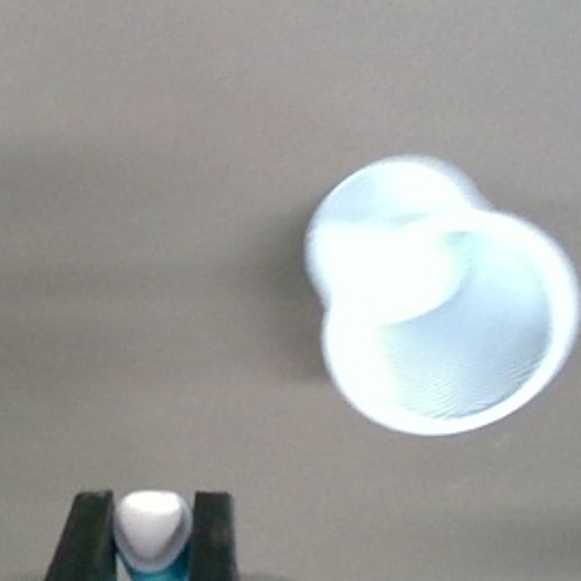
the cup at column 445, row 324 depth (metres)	0.384
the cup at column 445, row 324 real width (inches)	3.5
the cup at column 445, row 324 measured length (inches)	4.9
